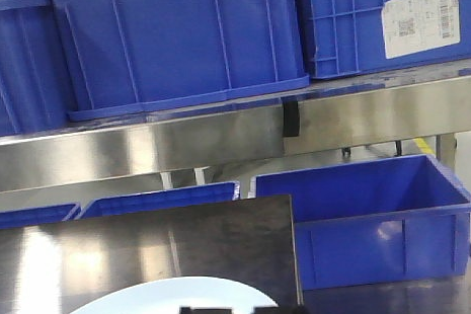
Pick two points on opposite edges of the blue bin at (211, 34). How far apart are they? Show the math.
True size ≈ 32.8 cm
Endpoints: (67, 57), (296, 22)
Apparent size = sqrt((296 - 67)^2 + (57 - 22)^2) = 232 px
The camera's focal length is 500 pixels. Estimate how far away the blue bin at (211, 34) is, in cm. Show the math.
Distance from the camera = focal length * true size / apparent size = 500 * 32.8 / 232 = 70.7 cm
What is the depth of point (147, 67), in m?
0.71
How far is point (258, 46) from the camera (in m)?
0.70
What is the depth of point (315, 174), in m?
1.33
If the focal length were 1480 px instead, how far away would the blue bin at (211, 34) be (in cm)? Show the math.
Distance from the camera = focal length * true size / apparent size = 1480 * 32.8 / 232 = 209.2 cm
